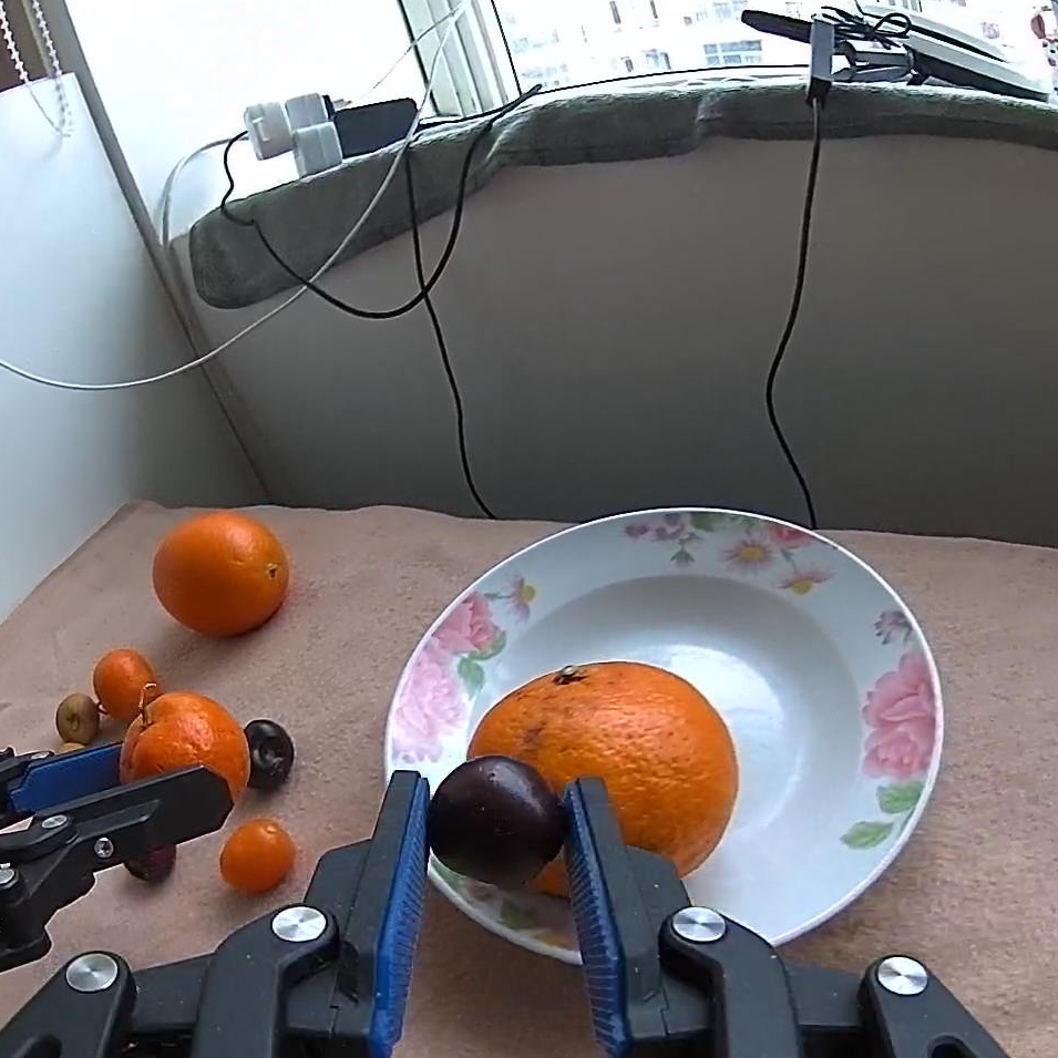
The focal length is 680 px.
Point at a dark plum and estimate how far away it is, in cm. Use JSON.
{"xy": [495, 820], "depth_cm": 11.3}
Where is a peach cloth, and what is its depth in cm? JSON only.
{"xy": [1038, 920], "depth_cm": 13.6}
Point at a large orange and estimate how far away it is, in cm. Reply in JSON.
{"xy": [617, 748], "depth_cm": 15.2}
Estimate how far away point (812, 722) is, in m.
0.204
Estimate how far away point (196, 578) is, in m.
0.315
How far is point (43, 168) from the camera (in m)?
0.368
